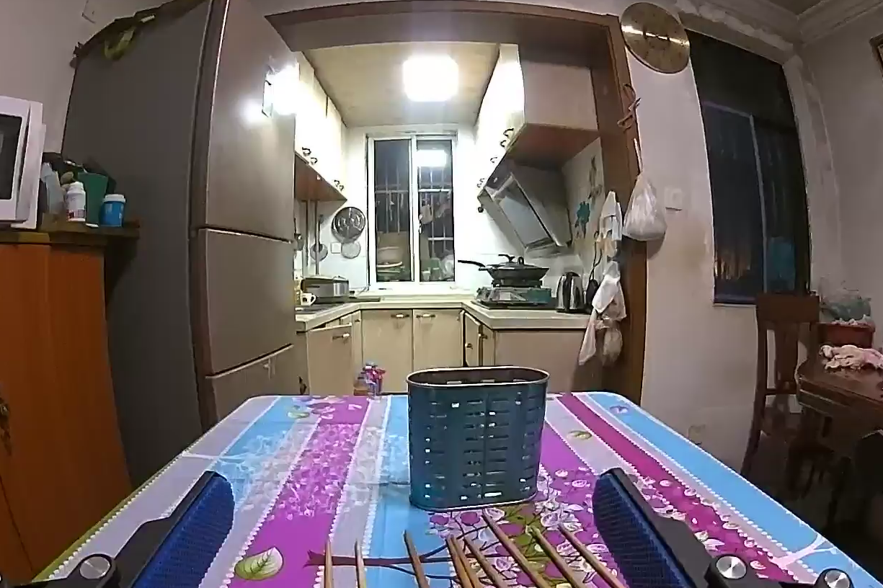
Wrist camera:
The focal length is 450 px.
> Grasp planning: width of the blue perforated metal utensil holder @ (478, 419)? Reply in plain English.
Measured across, the blue perforated metal utensil holder @ (478, 419) comes to 13.9 centimeters.
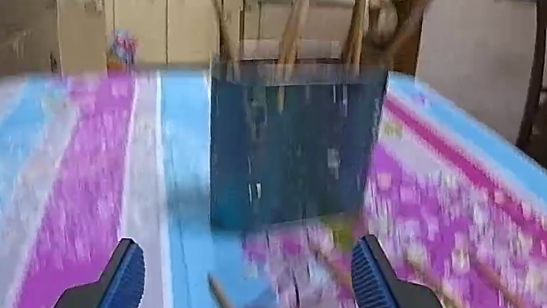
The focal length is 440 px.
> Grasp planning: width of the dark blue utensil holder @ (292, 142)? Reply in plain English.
Measured across, the dark blue utensil holder @ (292, 142) comes to 13.4 centimeters.
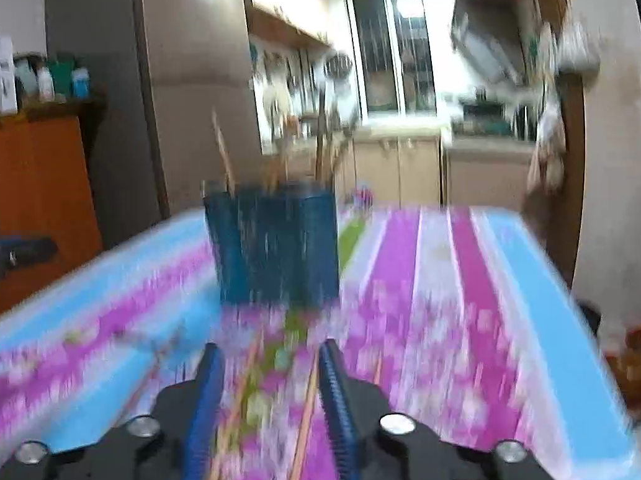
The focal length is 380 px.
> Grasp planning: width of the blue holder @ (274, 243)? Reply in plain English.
Measured across, the blue holder @ (274, 243) comes to 14.0 centimeters.
